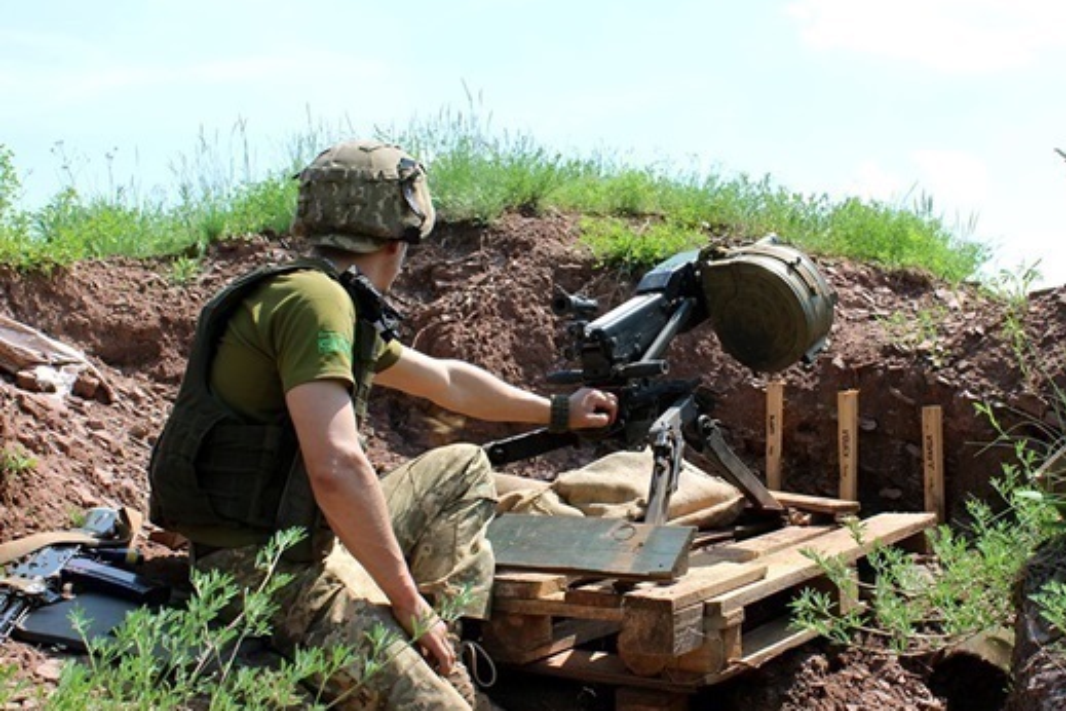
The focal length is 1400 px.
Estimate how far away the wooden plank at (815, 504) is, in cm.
592.2
